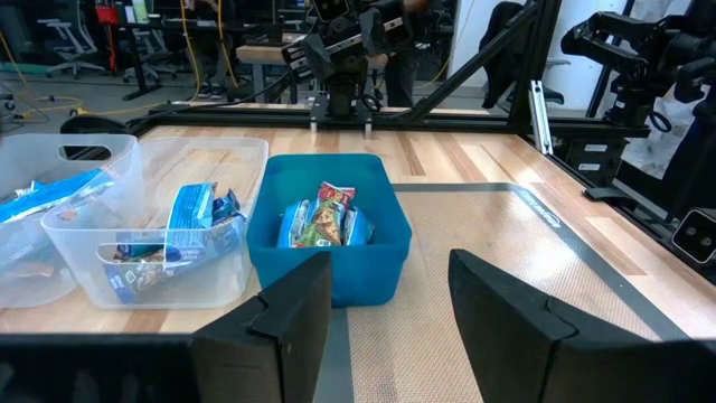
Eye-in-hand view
pixel (549, 325) depth from viewpoint	2.5 inches
pixel (546, 373)/pixel (444, 133) farther from lens	Pixel (444, 133)
d(pixel (148, 270), pixel (586, 151))	32.4 inches
depth reading for pixel (586, 151)	30.0 inches
depth order pixel (662, 262) vs pixel (148, 270) - farther	Pixel (662, 262)
distance from camera to pixel (114, 219)	14.0 inches
pixel (662, 262) → pixel (444, 133) length	16.8 inches
